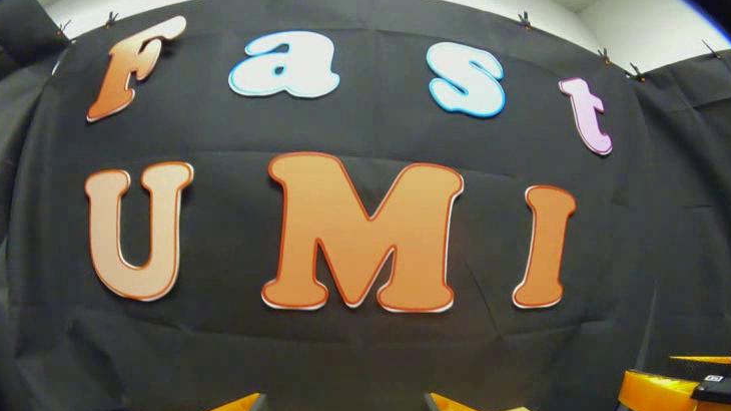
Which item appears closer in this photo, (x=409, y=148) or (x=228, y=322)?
(x=228, y=322)

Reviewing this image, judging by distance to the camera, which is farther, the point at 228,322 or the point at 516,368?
the point at 516,368

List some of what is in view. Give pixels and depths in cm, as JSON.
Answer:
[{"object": "black cloth wall", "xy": [340, 372], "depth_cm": 55.0}]

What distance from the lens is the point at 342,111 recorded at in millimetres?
616

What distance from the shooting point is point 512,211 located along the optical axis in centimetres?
61.0

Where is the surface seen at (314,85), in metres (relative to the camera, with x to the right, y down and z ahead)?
(-0.097, -0.286, 0.619)

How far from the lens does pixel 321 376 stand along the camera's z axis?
21.40 inches

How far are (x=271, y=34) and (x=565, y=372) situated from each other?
1.192 metres

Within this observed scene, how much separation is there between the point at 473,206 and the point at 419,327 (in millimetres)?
294

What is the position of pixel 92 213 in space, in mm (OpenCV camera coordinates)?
(-590, -19, 517)

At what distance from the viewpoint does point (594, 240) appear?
0.651 meters

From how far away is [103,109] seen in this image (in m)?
0.547

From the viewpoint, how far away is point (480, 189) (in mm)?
615

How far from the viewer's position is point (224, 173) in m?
0.555

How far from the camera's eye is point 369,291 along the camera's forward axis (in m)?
0.568

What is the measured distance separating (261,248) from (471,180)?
0.428m

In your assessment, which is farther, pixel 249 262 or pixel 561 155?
pixel 561 155

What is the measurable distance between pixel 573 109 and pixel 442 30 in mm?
395
